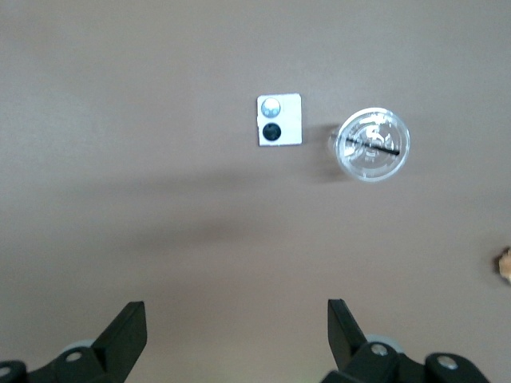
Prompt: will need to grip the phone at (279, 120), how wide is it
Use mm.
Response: approx. 76 millimeters

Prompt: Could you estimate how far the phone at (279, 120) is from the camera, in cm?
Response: approx. 53.8 centimeters

